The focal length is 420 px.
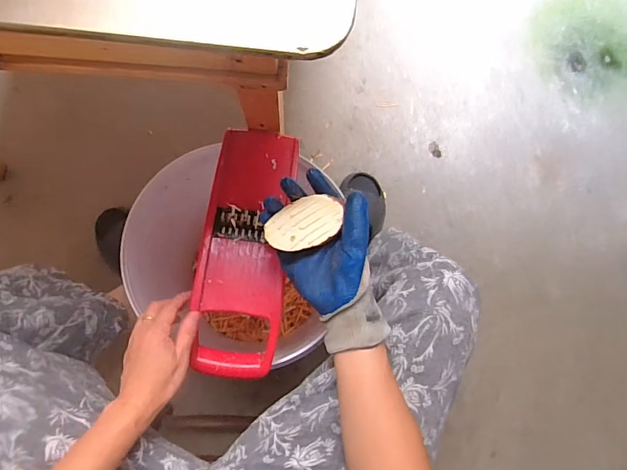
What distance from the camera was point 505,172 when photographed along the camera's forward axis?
36.68 inches

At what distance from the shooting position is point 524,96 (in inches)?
37.90

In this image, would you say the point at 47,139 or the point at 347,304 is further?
the point at 47,139

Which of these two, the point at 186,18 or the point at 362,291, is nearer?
the point at 186,18

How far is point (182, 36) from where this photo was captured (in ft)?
0.878

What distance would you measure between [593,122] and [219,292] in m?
0.954

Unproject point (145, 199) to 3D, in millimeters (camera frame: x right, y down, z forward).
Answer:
(-227, -48, 556)

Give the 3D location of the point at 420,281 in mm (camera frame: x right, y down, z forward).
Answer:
(120, 52, 473)

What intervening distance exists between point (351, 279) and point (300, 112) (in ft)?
1.991

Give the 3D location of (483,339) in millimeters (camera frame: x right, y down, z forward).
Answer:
(343, 210, 857)

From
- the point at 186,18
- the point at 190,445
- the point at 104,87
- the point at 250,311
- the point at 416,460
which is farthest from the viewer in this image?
the point at 104,87

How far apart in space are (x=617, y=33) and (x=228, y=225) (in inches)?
41.79

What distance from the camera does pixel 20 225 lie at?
0.876 meters

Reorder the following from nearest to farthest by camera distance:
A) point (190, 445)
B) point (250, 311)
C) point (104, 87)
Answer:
point (250, 311) → point (190, 445) → point (104, 87)

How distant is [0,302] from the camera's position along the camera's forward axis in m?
0.522

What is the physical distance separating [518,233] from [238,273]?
66.9 centimetres

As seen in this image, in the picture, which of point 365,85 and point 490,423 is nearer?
point 490,423

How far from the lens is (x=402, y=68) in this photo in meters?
0.945

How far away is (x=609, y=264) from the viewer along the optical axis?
0.906m

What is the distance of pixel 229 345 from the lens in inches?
30.59

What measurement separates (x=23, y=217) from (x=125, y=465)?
2.213ft

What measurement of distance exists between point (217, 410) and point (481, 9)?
1.072 metres

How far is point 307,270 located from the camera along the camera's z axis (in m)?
0.444
